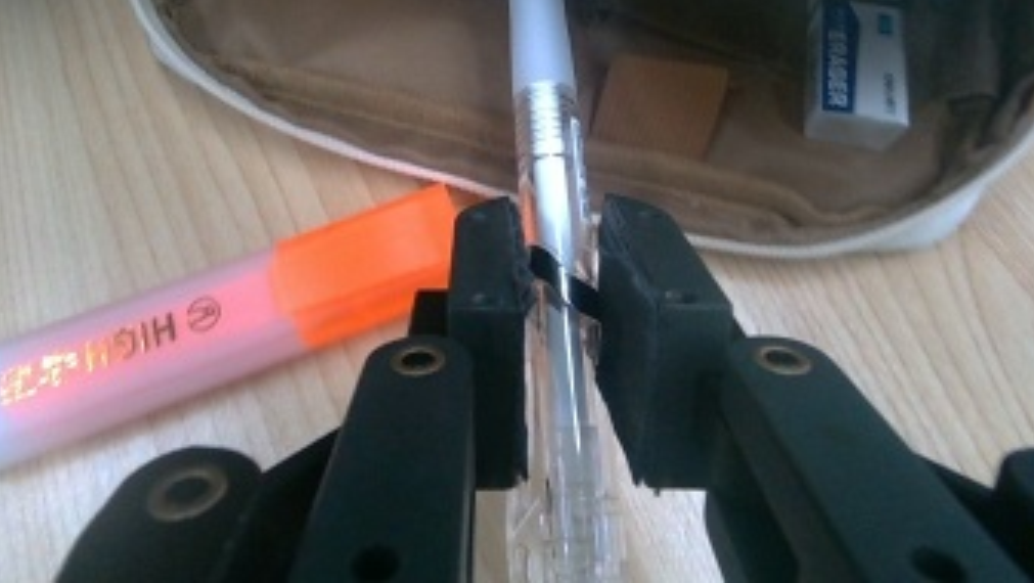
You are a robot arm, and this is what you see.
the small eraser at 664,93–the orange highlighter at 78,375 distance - 13 cm
